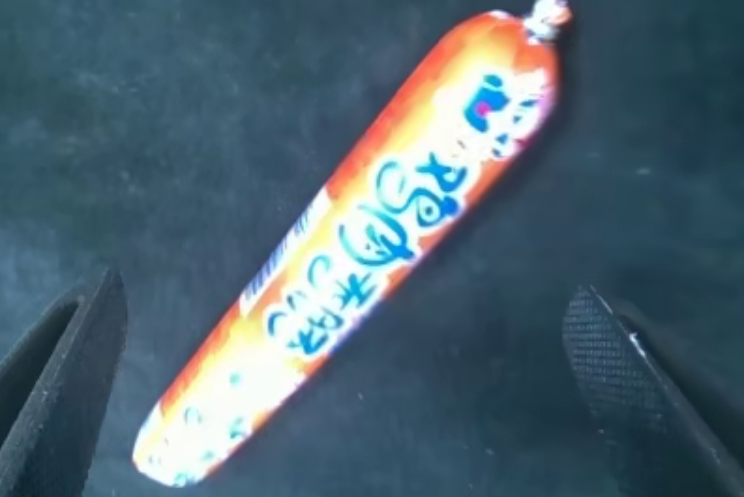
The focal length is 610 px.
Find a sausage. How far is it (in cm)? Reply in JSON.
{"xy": [351, 257], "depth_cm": 13.9}
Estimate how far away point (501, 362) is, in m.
0.175
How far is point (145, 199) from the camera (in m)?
0.166
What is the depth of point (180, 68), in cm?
14.5
